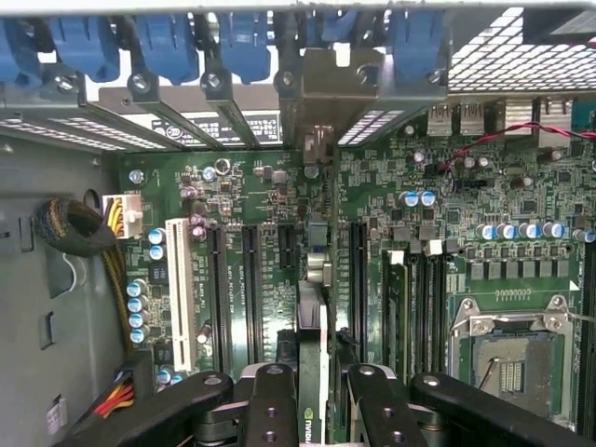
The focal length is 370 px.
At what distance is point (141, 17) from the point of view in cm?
8.3

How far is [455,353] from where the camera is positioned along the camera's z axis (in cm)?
22.1

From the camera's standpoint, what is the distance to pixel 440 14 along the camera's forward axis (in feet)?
0.27

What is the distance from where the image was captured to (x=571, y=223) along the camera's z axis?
217 mm

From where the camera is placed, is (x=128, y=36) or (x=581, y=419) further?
(x=581, y=419)

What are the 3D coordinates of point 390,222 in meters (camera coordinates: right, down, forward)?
(0.054, -0.003, 0.214)

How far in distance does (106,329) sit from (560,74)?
0.25 m

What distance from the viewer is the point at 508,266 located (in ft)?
0.70

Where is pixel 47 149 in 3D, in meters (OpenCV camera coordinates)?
(-0.108, -0.034, 0.157)

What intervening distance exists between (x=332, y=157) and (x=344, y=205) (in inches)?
1.13

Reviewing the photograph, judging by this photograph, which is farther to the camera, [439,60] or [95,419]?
[95,419]

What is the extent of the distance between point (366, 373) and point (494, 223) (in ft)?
0.50

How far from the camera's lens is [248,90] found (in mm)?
104

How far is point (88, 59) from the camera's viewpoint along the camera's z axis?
88 mm

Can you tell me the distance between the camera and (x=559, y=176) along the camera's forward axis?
0.21 m

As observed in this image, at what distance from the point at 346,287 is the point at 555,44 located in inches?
6.05

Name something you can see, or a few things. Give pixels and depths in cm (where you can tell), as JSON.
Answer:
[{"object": "metal bracket", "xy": [319, 140], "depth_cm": 19.1}, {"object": "gpu", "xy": [314, 372]}, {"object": "empty processor socket", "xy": [507, 358], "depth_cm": 22.2}]

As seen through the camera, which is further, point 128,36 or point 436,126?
point 436,126
